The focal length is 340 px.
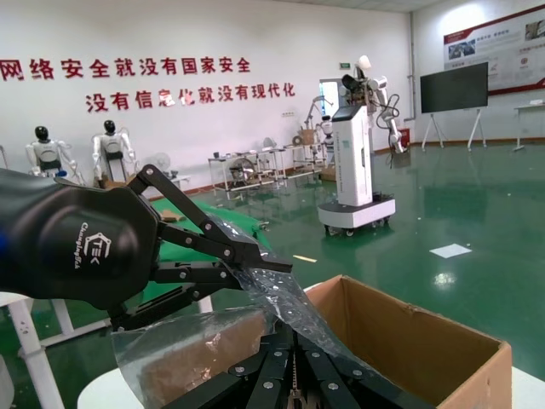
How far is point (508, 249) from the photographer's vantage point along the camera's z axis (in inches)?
99.76

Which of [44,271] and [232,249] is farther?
[232,249]

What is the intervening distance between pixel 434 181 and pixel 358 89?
2685 mm

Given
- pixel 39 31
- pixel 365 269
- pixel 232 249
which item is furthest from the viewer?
pixel 39 31

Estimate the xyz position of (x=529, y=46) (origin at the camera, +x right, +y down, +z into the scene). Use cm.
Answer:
(463.5, -291.3, 600.1)

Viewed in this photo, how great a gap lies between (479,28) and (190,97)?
5.78 meters

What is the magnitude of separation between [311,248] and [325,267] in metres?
0.47

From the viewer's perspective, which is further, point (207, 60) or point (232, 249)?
point (207, 60)

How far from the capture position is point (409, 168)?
6268 millimetres

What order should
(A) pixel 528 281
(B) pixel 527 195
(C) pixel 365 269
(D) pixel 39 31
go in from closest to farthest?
(A) pixel 528 281 → (C) pixel 365 269 → (B) pixel 527 195 → (D) pixel 39 31

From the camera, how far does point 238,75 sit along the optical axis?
241.47 inches

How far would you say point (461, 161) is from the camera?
20.415ft

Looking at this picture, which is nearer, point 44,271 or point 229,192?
point 44,271

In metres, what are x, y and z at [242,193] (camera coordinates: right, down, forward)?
(-0.594, -0.238, 6.215)

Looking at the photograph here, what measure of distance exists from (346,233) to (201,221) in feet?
10.39

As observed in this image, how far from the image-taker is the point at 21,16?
15.611 ft

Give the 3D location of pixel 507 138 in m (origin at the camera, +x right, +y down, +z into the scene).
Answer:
(4.651, -1.362, 6.594)

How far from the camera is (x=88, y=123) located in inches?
209.08

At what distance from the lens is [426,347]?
41.2 cm

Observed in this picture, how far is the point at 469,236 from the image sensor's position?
288.0cm

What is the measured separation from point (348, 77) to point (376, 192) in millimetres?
1196

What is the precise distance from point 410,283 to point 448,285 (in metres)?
0.23

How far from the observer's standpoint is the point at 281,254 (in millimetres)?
3097
